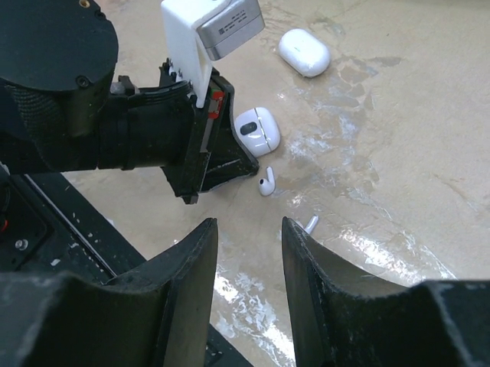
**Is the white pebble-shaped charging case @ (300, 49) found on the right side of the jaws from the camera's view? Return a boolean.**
true

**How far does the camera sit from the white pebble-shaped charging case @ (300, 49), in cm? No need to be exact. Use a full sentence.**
The camera is separated from the white pebble-shaped charging case @ (300, 49) by 33 cm.

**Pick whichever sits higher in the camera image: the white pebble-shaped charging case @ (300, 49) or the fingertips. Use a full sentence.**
In the camera image, the white pebble-shaped charging case @ (300, 49) appears higher than the fingertips.

